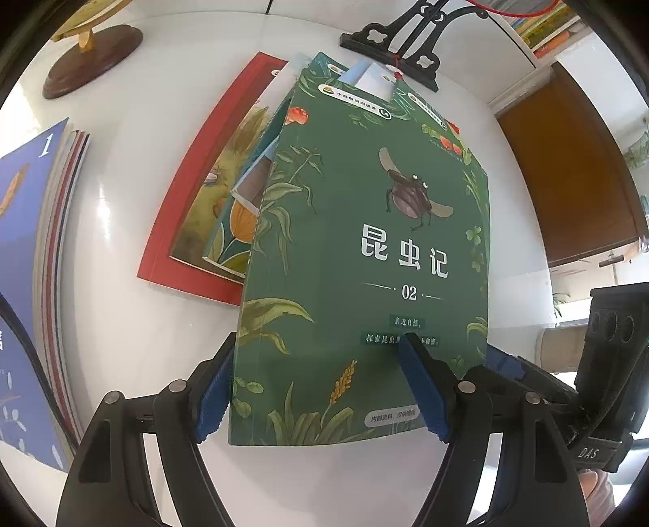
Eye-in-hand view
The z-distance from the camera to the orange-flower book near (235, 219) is 11.5 cm.
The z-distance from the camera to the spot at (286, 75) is 16.0 cm.
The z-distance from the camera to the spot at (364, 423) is 10.4 cm.
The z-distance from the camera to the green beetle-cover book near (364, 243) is 12.1 cm.
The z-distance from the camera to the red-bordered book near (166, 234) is 11.6 cm.
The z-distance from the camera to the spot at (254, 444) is 8.3 cm.
